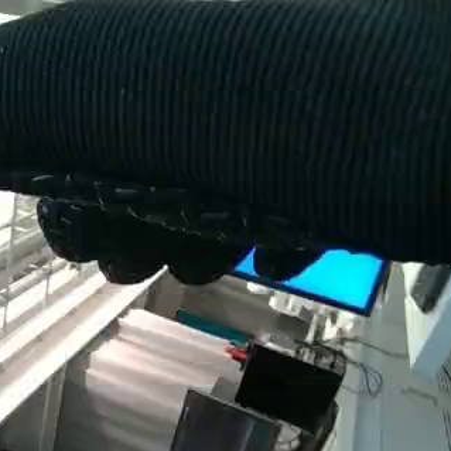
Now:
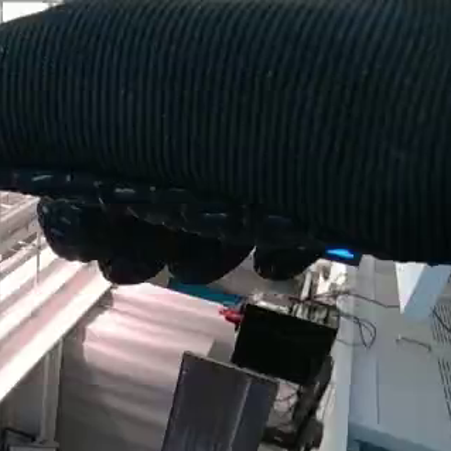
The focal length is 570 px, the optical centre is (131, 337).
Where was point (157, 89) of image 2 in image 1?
moved
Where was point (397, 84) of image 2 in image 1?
on the gripper
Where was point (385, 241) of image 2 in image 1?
on the gripper
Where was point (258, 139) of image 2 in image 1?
on the gripper
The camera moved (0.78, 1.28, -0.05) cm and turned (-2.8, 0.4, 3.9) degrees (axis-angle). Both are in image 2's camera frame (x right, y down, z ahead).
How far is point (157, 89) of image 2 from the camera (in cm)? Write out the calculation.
Match in image 1: it moved, so can't triangulate
Depth ≈ 6.5 cm
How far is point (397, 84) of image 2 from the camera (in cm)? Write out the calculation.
Match in image 1: it moves with the camera, so can't triangulate
Depth ≈ 5.8 cm
